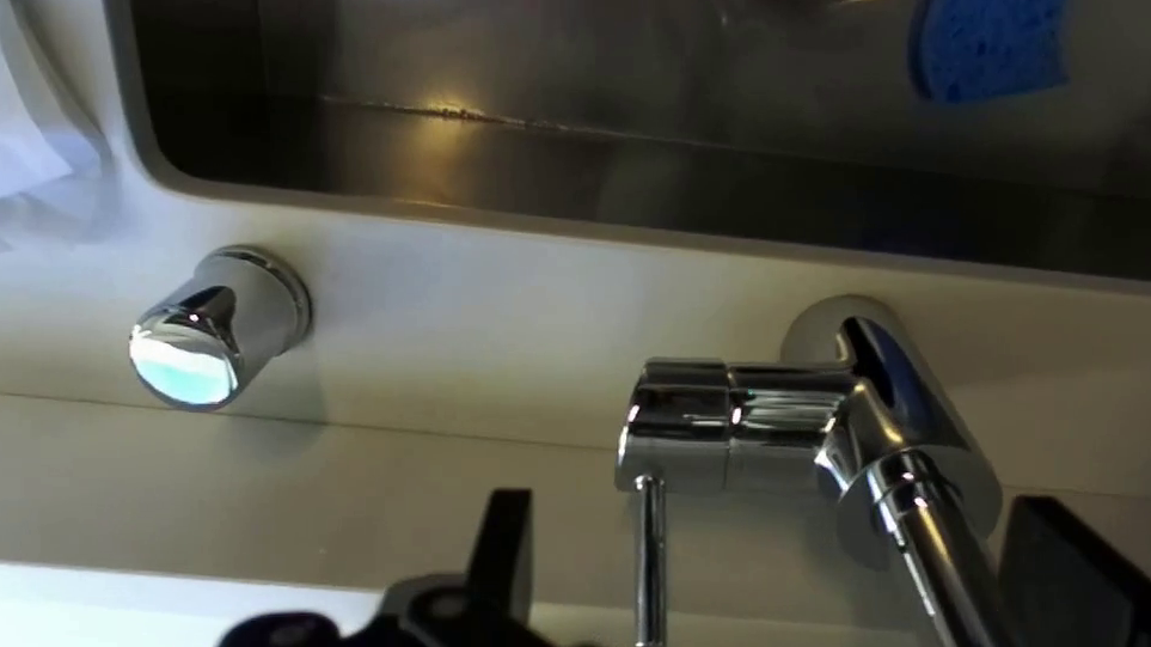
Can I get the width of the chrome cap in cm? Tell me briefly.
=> The width of the chrome cap is 4.1 centimeters.
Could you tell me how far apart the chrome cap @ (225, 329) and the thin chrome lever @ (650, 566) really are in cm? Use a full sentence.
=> The segment joining the chrome cap and the thin chrome lever has a length of 16.9 centimeters.
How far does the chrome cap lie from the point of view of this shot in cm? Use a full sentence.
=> Measured from the camera, the chrome cap is 30.7 centimeters away.
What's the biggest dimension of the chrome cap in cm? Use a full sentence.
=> The longest visible dimension of the chrome cap is 7.2 centimeters.
